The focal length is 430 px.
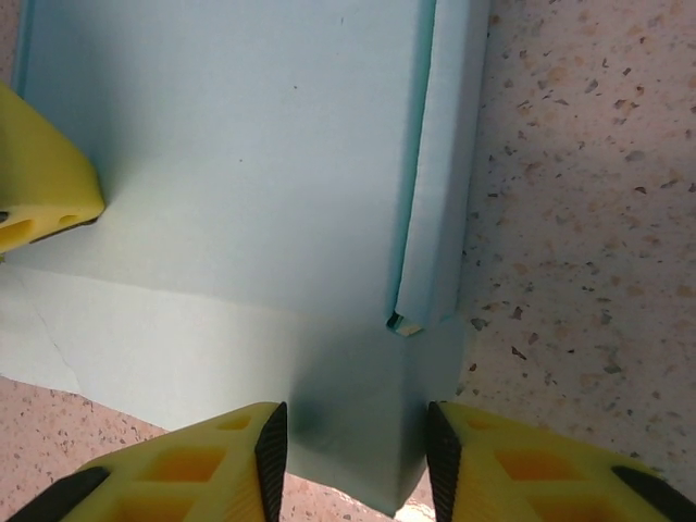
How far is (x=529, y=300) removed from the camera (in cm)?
10.8

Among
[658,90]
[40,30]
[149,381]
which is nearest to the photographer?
[658,90]

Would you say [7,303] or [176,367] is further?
[7,303]

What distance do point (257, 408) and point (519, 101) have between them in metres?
0.10

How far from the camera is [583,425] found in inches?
3.97

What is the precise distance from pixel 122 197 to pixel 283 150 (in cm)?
5.6

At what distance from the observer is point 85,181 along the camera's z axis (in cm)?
11.6

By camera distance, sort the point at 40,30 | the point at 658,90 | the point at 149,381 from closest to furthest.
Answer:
the point at 658,90 < the point at 149,381 < the point at 40,30

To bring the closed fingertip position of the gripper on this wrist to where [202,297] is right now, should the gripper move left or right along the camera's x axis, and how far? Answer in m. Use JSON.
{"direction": "left", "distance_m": 0.039}

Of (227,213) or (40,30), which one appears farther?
(40,30)

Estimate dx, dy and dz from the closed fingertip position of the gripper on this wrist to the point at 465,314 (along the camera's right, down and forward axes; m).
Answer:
(0.030, -0.021, 0.022)

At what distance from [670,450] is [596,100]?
8.3cm

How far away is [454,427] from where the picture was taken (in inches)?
2.95

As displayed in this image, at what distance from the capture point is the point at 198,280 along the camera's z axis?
110mm

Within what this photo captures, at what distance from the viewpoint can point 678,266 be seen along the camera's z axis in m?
0.10

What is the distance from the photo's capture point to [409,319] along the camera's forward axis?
0.283ft

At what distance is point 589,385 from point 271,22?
0.12 m

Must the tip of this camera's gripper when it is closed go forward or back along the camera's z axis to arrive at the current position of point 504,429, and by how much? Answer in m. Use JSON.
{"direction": "back", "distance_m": 0.018}

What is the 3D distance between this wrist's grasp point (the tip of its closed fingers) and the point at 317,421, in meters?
0.009

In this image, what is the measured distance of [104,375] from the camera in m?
0.13

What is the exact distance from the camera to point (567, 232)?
10.5cm

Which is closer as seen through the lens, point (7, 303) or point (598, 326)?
point (598, 326)

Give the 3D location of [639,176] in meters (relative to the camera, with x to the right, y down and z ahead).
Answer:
(0.068, -0.021, 0.099)

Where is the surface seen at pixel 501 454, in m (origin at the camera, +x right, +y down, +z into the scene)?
(0.025, 0.031, 0.068)

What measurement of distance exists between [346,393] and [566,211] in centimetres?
7.0

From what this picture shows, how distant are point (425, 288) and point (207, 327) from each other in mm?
58

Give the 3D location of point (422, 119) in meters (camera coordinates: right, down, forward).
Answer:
(0.015, -0.030, 0.086)
